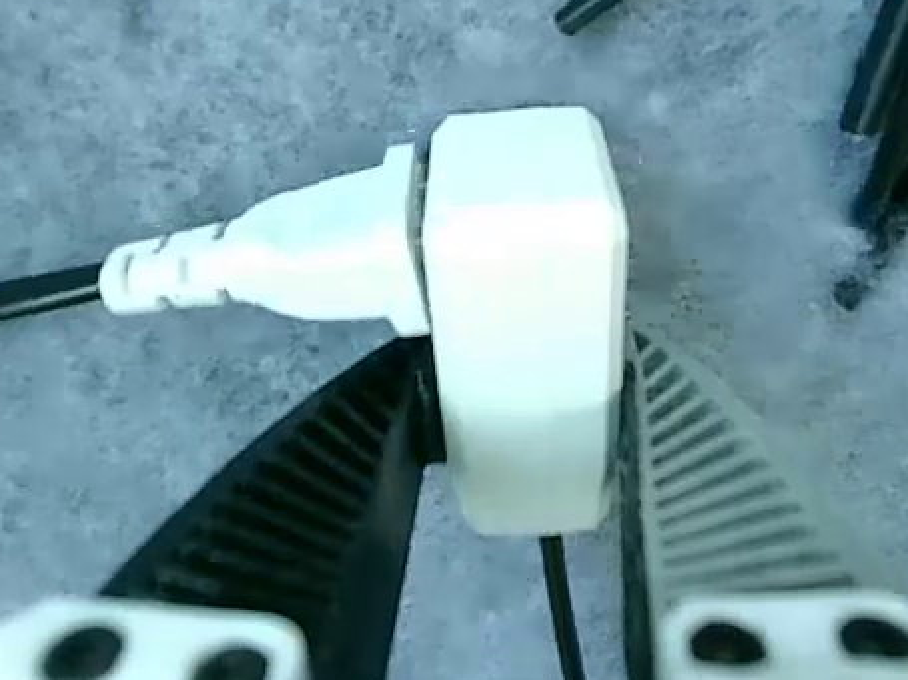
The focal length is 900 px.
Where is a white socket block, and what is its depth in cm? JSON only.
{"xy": [525, 216], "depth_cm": 9.8}
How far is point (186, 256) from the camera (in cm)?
11.1
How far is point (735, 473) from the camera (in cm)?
9.6
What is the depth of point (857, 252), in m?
0.13
